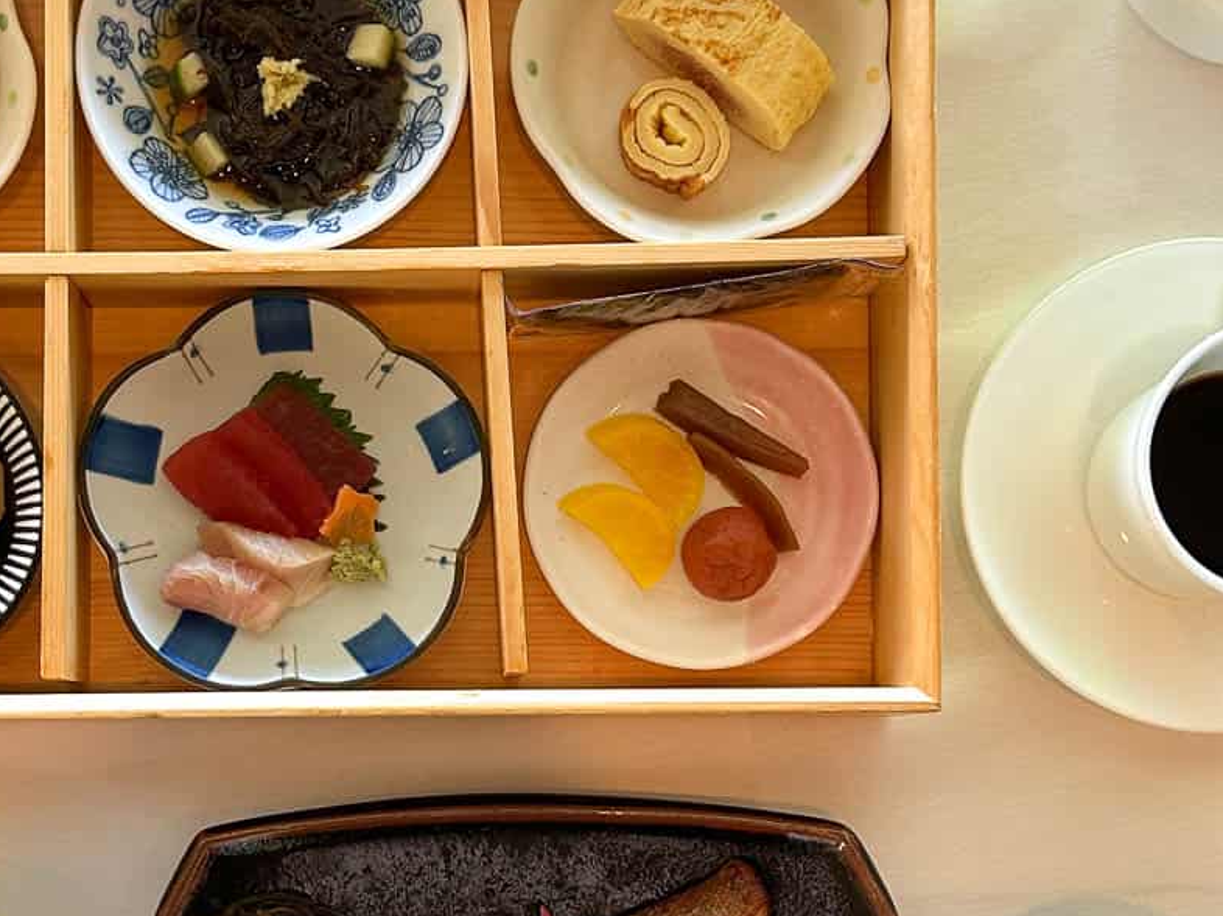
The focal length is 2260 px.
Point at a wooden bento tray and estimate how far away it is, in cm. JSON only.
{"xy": [143, 279], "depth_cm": 61.5}
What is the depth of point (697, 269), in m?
0.621
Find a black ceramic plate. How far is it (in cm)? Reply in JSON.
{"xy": [472, 912], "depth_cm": 62.9}
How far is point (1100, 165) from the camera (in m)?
0.647
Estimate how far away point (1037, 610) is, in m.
0.624
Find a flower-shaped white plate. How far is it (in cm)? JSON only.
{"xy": [402, 461], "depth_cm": 64.4}
